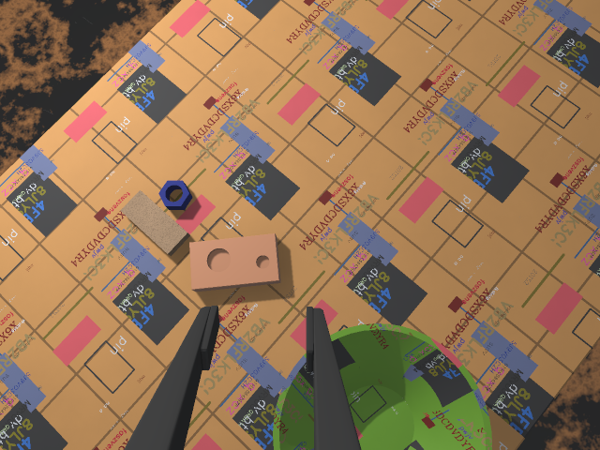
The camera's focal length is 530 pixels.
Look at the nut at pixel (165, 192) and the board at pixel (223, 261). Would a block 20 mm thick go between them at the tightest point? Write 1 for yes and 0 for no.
1
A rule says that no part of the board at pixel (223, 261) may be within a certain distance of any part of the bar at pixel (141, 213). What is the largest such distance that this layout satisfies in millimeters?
9 mm.
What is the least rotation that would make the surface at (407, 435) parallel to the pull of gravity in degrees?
90 deg.
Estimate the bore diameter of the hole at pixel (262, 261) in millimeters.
12 mm.
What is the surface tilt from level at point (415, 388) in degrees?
48 deg.
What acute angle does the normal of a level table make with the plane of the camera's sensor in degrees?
76 deg.
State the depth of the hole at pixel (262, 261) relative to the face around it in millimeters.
4 mm.
